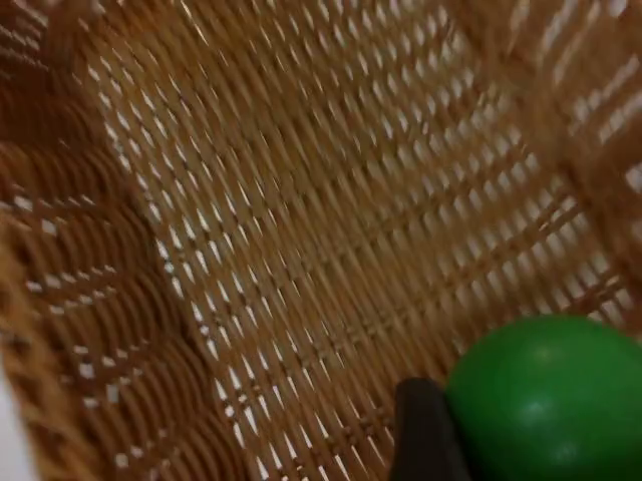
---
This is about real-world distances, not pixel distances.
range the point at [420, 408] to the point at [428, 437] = 10 mm.
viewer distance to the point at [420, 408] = 99 mm.
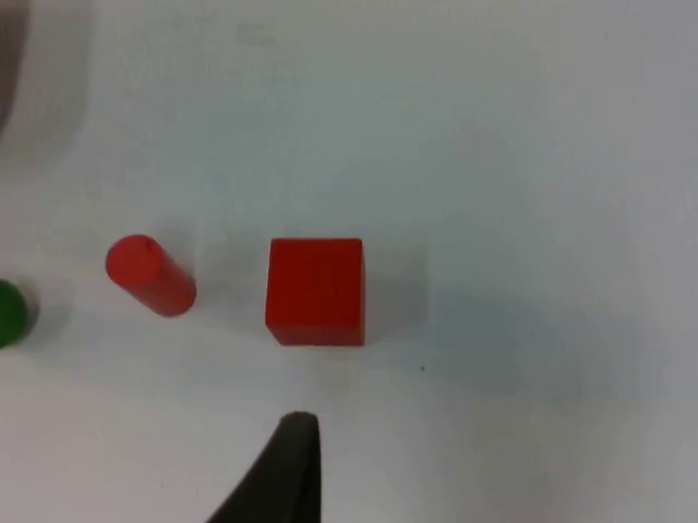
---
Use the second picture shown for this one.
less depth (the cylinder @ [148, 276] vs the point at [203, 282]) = The cylinder @ [148, 276].
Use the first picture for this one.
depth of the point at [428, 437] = 89 mm.
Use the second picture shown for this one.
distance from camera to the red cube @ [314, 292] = 326 mm.
